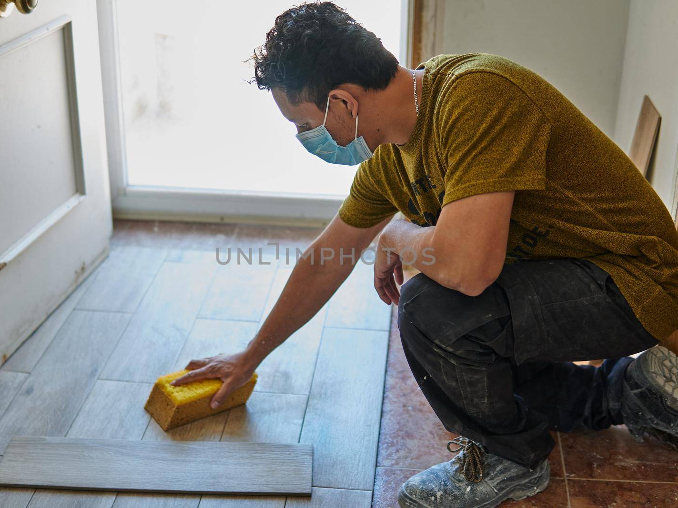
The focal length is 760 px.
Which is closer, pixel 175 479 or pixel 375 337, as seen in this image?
pixel 175 479

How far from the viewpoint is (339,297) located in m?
2.51

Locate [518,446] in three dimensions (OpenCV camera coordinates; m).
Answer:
(0.37, 0.40, 1.59)

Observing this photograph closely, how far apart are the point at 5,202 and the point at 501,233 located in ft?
4.61

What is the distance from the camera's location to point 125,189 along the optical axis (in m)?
3.01

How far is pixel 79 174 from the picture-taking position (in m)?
2.47

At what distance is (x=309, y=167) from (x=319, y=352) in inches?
38.2

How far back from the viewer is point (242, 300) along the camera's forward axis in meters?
2.47

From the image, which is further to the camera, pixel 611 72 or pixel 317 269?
pixel 611 72

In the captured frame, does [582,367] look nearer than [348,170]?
Yes

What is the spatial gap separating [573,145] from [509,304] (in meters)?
0.32

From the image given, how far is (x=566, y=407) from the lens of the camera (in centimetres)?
179

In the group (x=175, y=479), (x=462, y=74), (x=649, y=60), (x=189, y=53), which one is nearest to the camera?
(x=462, y=74)

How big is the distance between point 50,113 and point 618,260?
1658mm

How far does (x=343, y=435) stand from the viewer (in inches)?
72.2

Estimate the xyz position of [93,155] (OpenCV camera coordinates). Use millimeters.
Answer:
(-825, -331, 2547)

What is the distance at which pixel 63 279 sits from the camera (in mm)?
2424

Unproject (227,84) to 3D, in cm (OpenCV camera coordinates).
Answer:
(-42, -64, 284)

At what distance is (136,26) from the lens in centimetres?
280

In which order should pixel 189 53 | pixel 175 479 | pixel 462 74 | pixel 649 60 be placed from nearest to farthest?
1. pixel 462 74
2. pixel 175 479
3. pixel 649 60
4. pixel 189 53

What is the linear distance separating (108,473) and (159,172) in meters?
1.57

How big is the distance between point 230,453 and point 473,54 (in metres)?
1.02

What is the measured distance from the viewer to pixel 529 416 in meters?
1.63
